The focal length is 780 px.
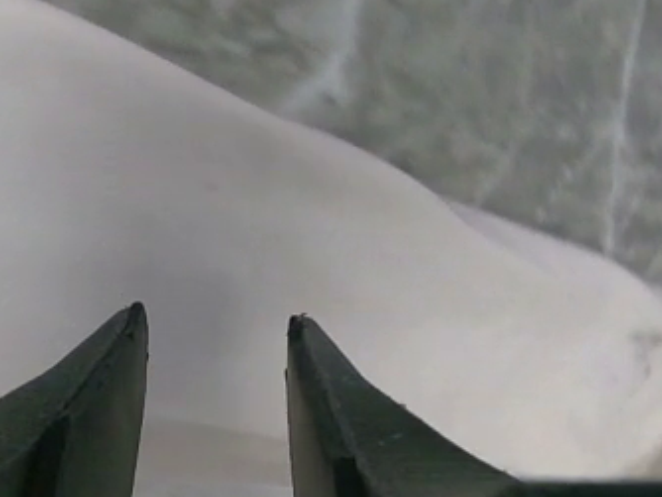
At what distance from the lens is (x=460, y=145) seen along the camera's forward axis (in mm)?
241

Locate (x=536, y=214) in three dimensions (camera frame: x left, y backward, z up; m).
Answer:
(-0.066, -0.262, 0.011)

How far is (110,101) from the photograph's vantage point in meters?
0.184

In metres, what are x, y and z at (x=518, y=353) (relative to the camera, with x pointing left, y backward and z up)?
(-0.062, -0.267, -0.035)

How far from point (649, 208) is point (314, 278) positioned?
0.137m

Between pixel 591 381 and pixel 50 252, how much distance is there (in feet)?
0.645

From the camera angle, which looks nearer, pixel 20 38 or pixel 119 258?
pixel 20 38

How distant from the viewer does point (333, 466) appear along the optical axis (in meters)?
0.080

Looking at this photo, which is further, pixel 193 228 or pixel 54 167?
pixel 193 228

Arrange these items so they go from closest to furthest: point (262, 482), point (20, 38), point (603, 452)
point (20, 38)
point (262, 482)
point (603, 452)

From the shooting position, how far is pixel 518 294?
26.2cm

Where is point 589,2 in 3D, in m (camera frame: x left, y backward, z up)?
(-0.082, -0.255, 0.078)

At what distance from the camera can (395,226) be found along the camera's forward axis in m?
0.234

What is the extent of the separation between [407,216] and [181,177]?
0.072m

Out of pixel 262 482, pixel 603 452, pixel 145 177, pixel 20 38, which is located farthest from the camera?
pixel 603 452

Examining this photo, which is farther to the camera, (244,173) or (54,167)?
(244,173)

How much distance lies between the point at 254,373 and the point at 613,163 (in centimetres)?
14.5

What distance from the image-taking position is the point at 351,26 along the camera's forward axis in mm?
213

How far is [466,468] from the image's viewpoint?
81mm

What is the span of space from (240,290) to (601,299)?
134 mm

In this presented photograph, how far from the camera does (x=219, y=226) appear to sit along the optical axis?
8.06 inches

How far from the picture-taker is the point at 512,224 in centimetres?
25.6

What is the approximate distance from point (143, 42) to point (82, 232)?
4.9cm
